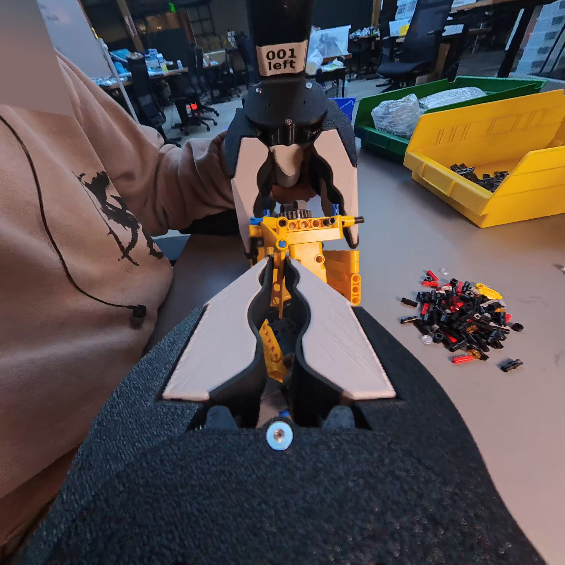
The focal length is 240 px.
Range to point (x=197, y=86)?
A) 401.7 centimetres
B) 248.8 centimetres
A)
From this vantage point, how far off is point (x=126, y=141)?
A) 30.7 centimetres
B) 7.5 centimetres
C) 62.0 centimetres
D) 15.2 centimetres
A)
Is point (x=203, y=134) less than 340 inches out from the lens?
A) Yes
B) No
A)
